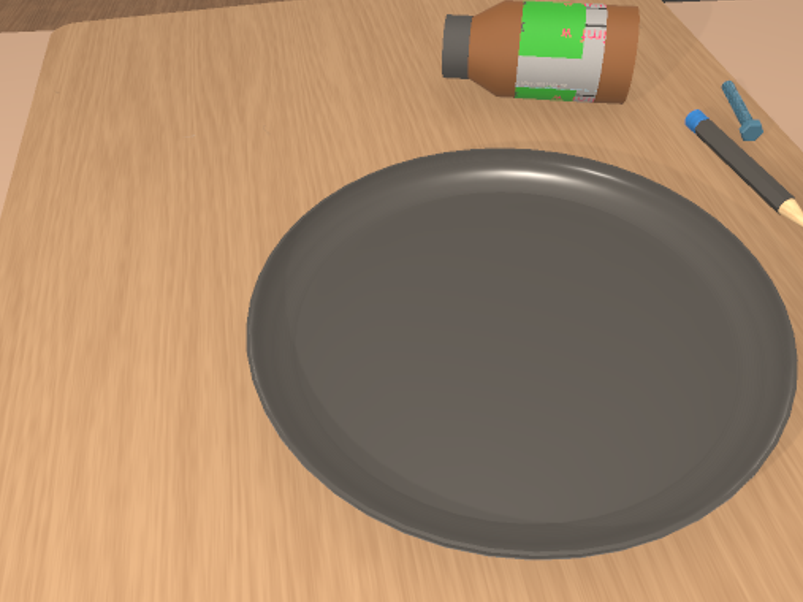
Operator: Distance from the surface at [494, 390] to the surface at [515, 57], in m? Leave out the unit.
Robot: 0.18
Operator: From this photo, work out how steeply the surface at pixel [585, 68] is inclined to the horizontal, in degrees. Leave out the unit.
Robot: 80
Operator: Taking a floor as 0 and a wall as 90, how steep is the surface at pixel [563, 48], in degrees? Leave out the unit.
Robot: 58
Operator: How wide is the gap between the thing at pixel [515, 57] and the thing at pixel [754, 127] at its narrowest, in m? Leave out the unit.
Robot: 0.05
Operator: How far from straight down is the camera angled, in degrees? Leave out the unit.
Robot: 44
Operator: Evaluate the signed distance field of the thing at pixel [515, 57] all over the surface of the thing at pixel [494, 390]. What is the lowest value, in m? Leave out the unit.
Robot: 0.05
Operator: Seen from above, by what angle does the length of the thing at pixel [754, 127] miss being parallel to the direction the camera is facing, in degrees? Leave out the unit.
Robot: 3
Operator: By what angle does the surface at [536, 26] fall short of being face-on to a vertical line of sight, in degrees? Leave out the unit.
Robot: 33
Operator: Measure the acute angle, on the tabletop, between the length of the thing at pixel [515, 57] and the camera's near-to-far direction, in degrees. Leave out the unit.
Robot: 80
